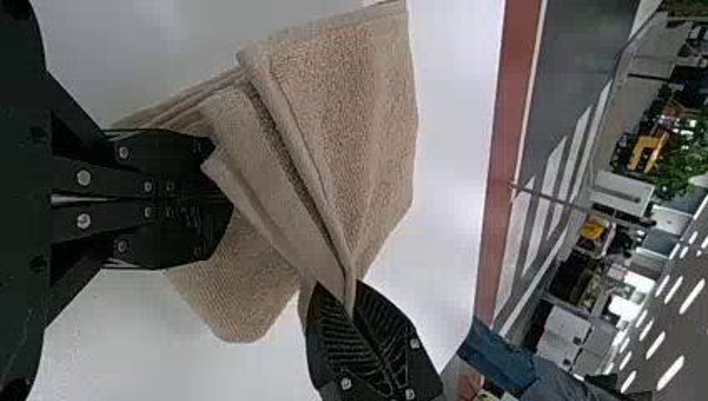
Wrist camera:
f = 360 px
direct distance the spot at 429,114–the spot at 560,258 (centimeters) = 895.3
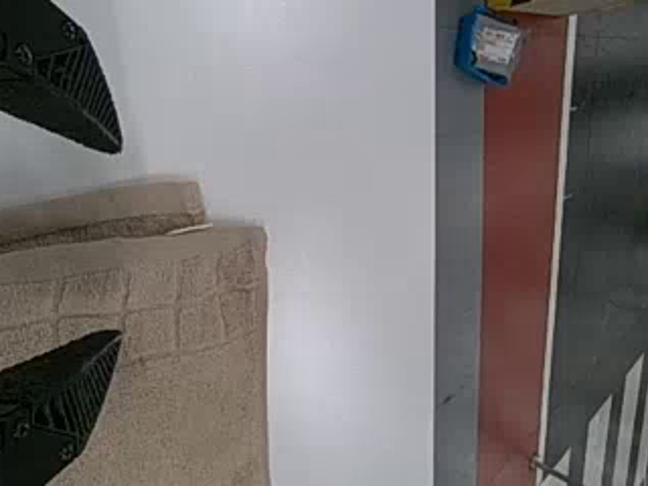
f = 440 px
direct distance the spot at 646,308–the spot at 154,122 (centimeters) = 573.5
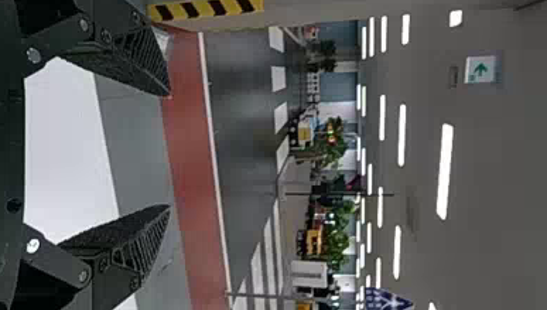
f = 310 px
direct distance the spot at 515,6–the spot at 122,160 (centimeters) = 306.4
